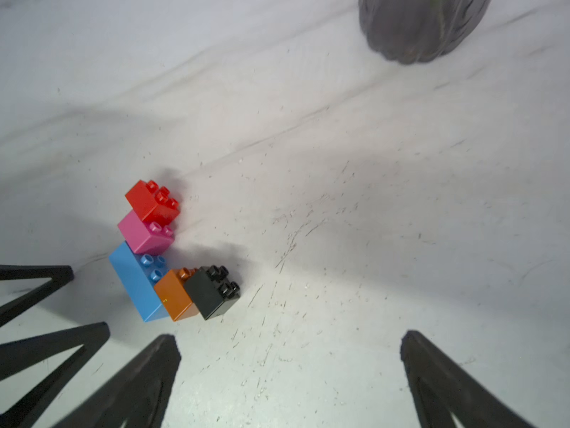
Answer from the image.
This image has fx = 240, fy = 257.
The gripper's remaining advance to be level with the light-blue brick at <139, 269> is 88 mm.
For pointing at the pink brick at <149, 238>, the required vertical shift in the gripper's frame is down.
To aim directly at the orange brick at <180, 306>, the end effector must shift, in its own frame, down.
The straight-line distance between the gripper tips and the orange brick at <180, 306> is 116 mm.
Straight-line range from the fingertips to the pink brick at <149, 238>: 155 mm.
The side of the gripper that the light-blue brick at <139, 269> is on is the left.
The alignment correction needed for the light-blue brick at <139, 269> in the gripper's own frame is 118 mm left and 38 mm down.
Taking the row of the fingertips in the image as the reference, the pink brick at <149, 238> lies above it.
